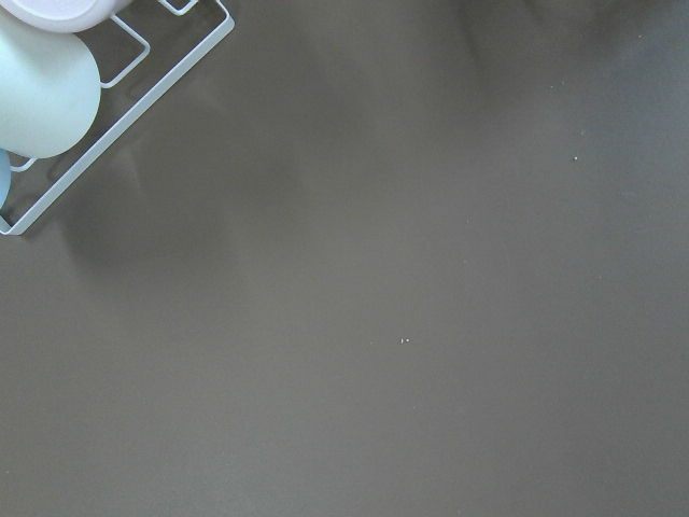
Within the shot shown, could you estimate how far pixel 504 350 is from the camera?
35.8 centimetres

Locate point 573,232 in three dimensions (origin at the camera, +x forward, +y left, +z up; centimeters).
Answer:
(35.2, -16.0, 2.1)

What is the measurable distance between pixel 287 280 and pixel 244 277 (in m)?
0.032

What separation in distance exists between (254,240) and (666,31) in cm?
32.3

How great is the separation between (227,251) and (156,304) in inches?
2.63

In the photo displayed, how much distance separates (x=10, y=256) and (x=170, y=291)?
0.127m

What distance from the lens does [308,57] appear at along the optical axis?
359 mm

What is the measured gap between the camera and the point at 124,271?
37.3 centimetres

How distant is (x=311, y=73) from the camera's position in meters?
0.359

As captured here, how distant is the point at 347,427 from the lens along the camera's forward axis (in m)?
0.367

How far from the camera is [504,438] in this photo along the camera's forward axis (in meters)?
0.361

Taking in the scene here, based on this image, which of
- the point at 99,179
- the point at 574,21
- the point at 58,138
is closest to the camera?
the point at 58,138

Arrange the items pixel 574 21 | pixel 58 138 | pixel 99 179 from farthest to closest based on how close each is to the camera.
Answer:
1. pixel 99 179
2. pixel 574 21
3. pixel 58 138

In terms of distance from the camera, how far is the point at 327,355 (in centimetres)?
36.6

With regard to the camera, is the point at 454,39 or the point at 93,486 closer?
the point at 454,39

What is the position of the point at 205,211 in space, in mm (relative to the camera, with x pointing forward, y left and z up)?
(368, 103, 37)

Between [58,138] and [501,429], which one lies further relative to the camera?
[501,429]

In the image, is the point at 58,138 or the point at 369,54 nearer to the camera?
the point at 58,138

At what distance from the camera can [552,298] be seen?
0.355 metres

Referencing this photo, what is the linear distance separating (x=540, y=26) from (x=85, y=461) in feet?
1.514

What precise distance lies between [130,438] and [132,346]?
71 mm

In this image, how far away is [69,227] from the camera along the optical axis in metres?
0.375

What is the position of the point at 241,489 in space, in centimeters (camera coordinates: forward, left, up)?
(37.4, 7.7, -17.0)
